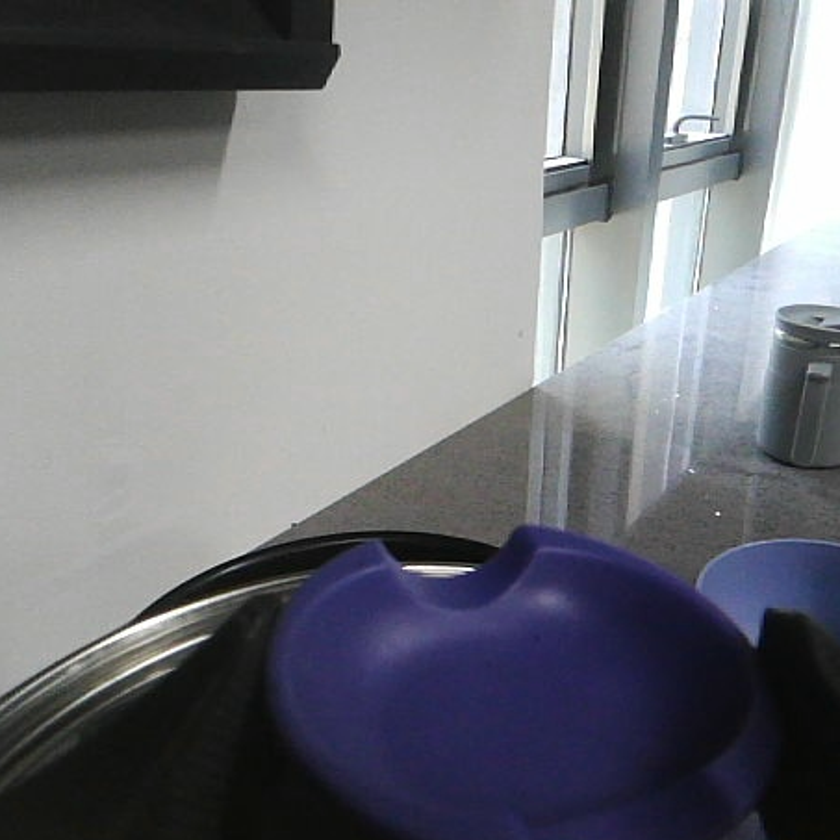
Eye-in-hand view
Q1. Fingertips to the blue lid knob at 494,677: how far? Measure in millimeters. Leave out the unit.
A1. 12

